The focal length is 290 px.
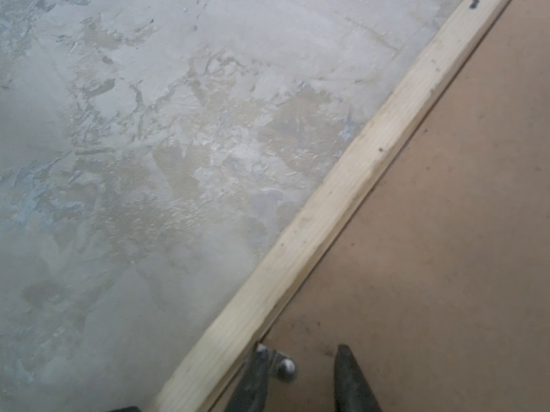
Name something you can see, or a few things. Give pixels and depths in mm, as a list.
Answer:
- brown backing board [520, 216]: 103 mm

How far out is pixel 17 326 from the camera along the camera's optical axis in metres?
0.16

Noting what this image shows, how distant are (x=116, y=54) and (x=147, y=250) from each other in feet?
0.45

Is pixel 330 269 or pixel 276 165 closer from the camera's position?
pixel 330 269

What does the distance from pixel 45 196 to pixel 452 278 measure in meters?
0.21

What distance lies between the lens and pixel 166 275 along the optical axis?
14.1cm

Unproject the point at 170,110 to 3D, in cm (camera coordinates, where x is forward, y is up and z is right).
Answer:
(17.5, 5.2, -6.0)

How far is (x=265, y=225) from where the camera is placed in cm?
13.4

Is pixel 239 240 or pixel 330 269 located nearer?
pixel 330 269

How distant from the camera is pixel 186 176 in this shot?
15.6cm

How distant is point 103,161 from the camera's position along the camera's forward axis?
177 mm

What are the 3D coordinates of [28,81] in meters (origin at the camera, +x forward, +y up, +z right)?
(0.225, 0.084, -0.176)

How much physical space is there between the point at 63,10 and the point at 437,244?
1.019ft

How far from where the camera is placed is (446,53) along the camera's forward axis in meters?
0.12

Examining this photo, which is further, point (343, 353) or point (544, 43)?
point (544, 43)

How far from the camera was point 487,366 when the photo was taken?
9.1cm

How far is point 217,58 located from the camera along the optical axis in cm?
17.7

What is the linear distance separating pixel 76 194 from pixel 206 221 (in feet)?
0.28
